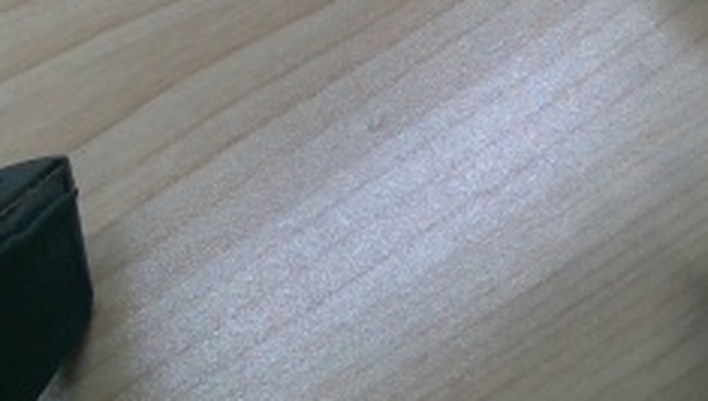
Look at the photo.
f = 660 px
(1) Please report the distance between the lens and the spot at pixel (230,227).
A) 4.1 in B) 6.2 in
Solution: A
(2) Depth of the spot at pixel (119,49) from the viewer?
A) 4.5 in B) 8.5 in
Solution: A
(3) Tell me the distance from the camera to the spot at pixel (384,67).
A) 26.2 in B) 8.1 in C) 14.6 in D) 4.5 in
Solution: D
